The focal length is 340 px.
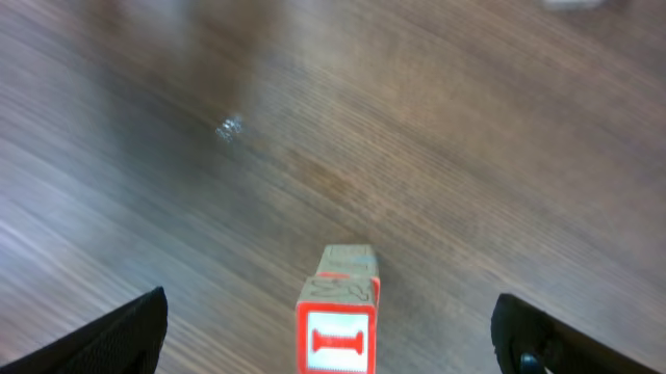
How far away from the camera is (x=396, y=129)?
20.6 centimetres

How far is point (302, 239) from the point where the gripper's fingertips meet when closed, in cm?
12.2

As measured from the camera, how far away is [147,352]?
0.085 metres

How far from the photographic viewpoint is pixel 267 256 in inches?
8.58

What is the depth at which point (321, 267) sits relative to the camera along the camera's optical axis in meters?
0.166

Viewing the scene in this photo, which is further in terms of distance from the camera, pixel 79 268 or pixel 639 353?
pixel 79 268

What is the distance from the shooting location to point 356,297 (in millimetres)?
127

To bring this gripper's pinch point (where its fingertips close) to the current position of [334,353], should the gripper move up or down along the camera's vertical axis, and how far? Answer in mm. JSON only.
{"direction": "down", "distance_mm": 26}

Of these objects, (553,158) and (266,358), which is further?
(266,358)

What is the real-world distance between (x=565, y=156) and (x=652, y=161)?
1.90 inches

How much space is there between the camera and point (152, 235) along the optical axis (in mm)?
224

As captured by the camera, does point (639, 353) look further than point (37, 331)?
No

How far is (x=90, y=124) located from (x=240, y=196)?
11.4 cm

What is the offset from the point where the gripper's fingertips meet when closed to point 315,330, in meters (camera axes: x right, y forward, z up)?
(-0.005, 0.027, -0.017)

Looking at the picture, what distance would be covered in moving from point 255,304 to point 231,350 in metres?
0.036

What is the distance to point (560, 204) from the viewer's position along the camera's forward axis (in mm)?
200

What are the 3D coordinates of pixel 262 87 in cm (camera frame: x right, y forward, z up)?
(-4.2, 21.2, 6.2)

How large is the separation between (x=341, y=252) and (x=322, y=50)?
0.124 meters

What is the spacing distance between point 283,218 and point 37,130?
17.9 centimetres

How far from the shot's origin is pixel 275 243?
0.712 feet

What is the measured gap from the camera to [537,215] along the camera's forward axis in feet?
0.662

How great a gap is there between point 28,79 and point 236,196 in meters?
0.164

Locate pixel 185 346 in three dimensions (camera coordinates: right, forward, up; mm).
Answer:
(-98, 227, -109)

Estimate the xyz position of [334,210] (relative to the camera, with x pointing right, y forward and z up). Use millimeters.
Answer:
(3, 212, -15)

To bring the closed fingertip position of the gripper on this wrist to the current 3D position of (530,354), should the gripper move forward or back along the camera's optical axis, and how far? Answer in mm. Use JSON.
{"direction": "back", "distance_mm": 17}
